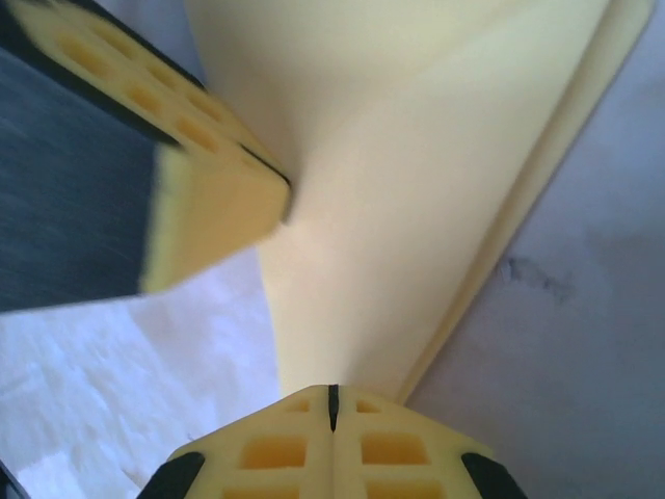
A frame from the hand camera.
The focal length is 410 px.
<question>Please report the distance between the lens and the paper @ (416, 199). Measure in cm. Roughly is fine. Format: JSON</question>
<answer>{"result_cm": 9}</answer>
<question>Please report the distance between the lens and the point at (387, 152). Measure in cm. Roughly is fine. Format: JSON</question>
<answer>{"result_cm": 9}</answer>
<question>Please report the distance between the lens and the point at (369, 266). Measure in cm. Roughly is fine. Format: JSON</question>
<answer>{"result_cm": 10}</answer>
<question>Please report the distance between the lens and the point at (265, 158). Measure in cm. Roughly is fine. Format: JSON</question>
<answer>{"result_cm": 11}</answer>
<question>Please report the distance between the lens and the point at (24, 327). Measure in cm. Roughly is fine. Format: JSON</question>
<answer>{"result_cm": 24}</answer>
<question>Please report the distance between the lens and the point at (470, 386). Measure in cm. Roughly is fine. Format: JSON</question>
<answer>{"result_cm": 9}</answer>
